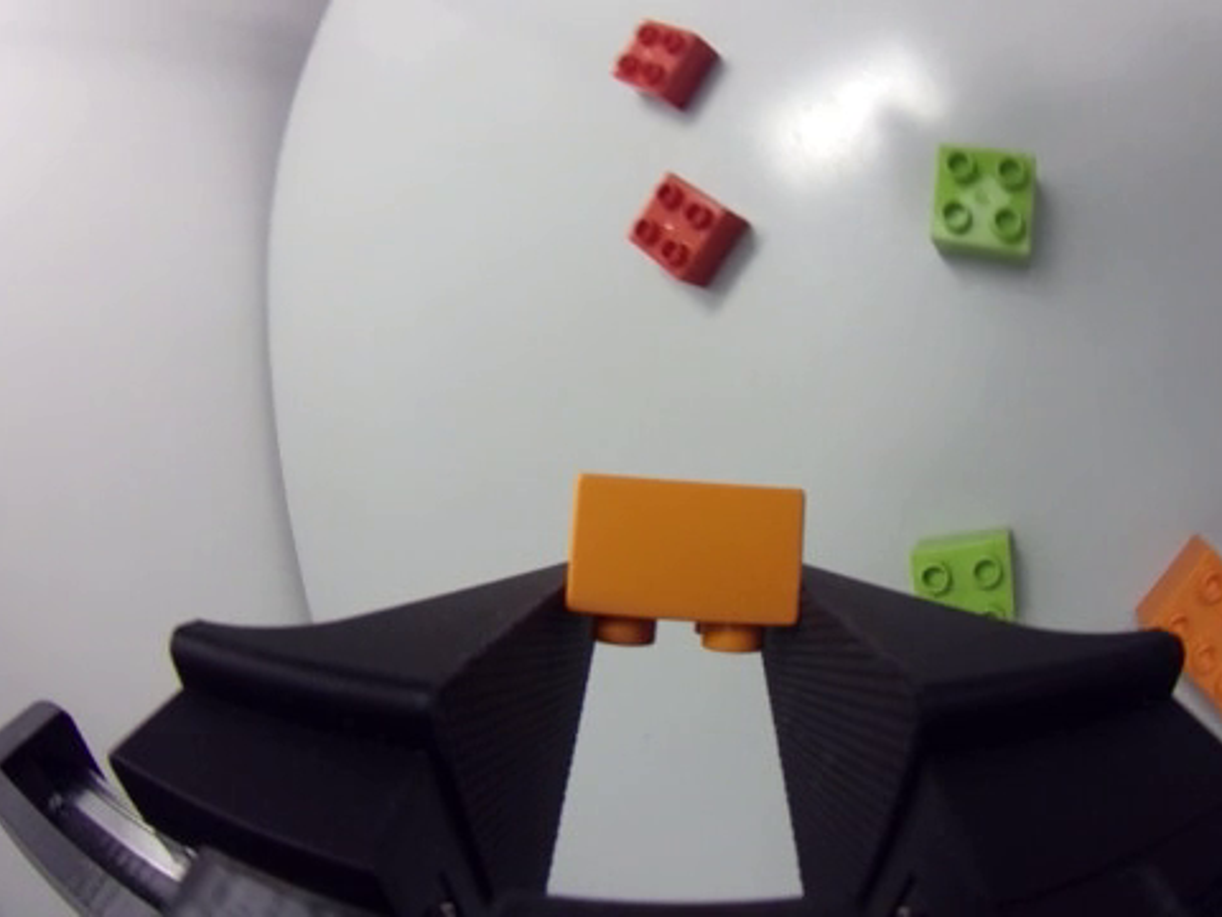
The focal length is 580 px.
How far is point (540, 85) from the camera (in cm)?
27.1
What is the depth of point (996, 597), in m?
0.144
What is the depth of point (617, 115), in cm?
24.2
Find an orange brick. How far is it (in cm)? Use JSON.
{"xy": [686, 543], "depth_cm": 7.6}
